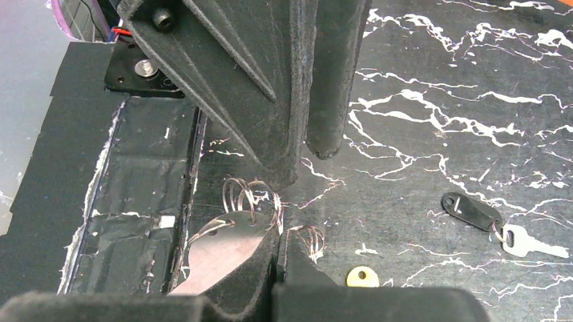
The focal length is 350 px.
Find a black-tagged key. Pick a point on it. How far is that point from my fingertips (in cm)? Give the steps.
Where the fingertips would meet: at (281, 237), depth ~ 14.9 cm
Black-tagged key: at (465, 208), depth ~ 27.6 cm
Ahead = object depth - fingertip depth = 27.6 - 14.9 = 12.7 cm
Right of the fingertips ~ 14.0 cm
Down from the fingertips ~ -0.7 cm
Straight-line distance = sqrt(ahead**2 + right**2 + down**2) = sqrt(12.7**2 + 14.0**2 + (-0.7)**2) = 18.9 cm
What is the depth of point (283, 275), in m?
0.093
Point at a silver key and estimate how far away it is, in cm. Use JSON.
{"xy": [526, 244], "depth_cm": 26.7}
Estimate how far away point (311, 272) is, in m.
0.094
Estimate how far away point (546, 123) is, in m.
0.323
